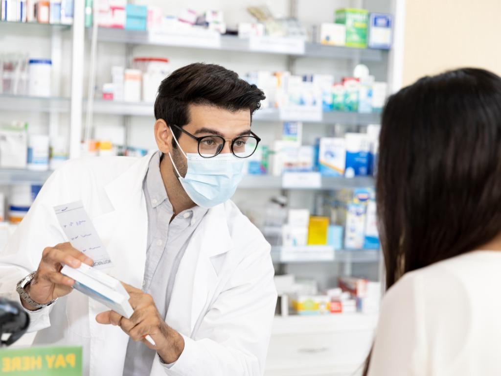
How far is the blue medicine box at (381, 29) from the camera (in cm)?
352.9
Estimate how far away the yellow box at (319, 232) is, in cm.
355.5
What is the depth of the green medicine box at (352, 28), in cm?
355.9
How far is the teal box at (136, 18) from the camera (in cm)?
312.5
